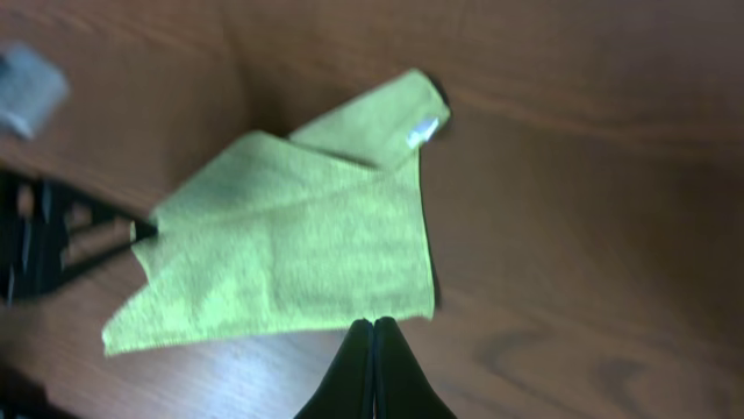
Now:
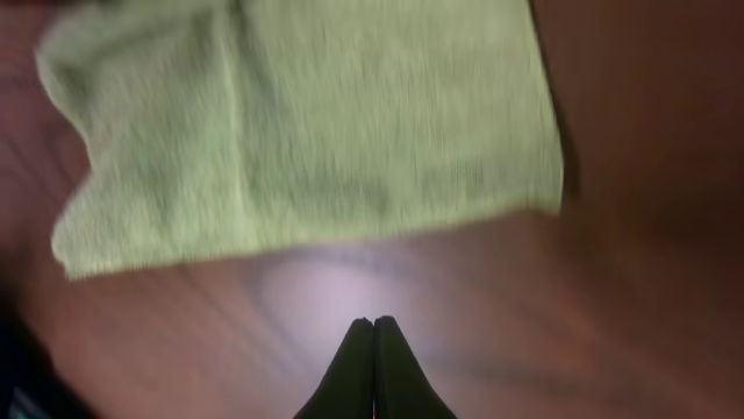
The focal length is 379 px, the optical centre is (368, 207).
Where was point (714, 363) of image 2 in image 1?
[453, 283]
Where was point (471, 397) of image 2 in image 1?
hidden
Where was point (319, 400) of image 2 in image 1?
on the gripper
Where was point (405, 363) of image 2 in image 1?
on the gripper
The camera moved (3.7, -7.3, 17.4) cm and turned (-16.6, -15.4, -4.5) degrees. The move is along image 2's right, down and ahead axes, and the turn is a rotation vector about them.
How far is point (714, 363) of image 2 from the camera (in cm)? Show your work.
In image 1: (453, 283)
Lens distortion: small
Without the rotation = (453, 283) rotated by (16.6, 15.4, 4.5) degrees = (565, 185)
Parallax in y = 185 - 363 = -178 px
Pixels from centre = 185 - 207 = -22 px
Depth = (focal length × move down - pixels from centre × move ahead) / parallax = (379 × (-7.3) - (-22) × 17.4) / (-178) = (-2766.7 - (-382.8)) / (-178) = -2383.9 / (-178) = 13.4 cm
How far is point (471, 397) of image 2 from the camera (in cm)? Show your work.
In image 1: hidden, so can't triangulate
Depth by eye ≈ 16.5 cm
